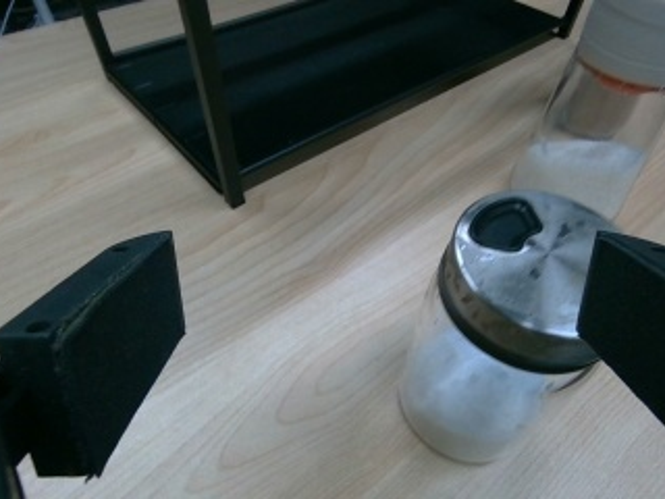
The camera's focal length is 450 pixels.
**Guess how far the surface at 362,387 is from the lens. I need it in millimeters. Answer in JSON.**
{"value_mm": 205}

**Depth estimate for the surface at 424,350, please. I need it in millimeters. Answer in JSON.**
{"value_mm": 158}

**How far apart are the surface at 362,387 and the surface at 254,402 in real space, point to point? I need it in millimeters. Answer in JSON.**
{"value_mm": 48}

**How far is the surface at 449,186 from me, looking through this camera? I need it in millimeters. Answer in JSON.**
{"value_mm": 297}

